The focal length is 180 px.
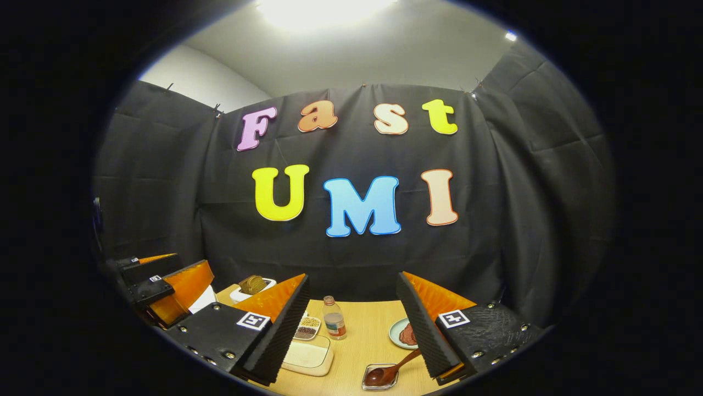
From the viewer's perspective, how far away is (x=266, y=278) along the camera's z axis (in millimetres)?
785

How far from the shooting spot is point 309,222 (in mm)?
811

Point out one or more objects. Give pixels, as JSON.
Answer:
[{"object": "rice tray", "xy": [307, 355]}, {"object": "small clear dish", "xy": [395, 380]}]

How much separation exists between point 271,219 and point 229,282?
21.98 inches

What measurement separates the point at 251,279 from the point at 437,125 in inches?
48.26

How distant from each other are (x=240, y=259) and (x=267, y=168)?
1.948 feet

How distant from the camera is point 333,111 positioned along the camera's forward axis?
86.6cm

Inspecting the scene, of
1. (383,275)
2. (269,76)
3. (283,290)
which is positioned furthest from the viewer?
(269,76)

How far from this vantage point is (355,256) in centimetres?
78.0

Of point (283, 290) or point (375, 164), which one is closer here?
point (283, 290)

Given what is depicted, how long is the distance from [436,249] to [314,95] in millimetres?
1182

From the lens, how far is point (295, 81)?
1526mm

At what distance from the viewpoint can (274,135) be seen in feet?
2.81

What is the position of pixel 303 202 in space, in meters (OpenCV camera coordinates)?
(-0.233, 0.006, 0.821)

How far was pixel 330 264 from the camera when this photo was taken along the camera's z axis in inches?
30.84

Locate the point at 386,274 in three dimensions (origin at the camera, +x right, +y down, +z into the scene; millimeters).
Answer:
(158, 390, 757)

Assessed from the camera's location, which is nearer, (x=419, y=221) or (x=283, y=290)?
(x=283, y=290)

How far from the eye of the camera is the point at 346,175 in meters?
0.83
